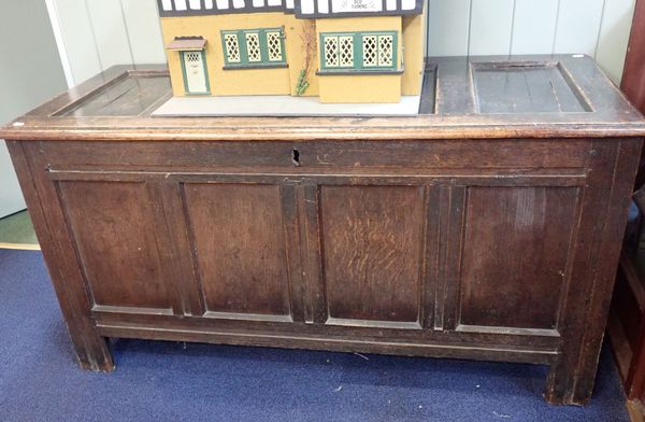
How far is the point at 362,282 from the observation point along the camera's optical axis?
1602mm

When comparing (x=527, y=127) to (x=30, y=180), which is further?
(x=30, y=180)

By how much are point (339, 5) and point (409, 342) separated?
3.07 feet

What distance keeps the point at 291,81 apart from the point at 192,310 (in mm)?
732

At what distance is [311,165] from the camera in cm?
144

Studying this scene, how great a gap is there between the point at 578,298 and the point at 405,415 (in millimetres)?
585

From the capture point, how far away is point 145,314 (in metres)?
1.76

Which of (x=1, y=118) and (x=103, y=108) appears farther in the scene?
(x=1, y=118)

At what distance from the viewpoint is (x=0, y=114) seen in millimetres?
2713

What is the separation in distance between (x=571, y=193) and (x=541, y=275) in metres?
0.24

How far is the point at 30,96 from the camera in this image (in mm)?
2836

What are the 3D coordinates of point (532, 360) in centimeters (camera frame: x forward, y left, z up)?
(161, -58, -41)

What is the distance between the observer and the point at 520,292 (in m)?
1.54

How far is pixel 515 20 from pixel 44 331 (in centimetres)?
195

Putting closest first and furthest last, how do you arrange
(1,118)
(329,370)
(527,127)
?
(527,127), (329,370), (1,118)

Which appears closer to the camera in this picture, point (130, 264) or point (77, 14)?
point (130, 264)

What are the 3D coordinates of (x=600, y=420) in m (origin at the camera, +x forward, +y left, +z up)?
(1.62, -0.78, -0.58)

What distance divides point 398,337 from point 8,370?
4.28 feet

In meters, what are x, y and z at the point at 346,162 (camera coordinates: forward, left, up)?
(1.42, -0.06, 0.12)

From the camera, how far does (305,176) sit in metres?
1.45

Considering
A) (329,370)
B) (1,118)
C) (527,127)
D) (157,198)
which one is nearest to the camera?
(527,127)

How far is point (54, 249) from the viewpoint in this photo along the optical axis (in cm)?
169

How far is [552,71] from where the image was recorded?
1.74 meters
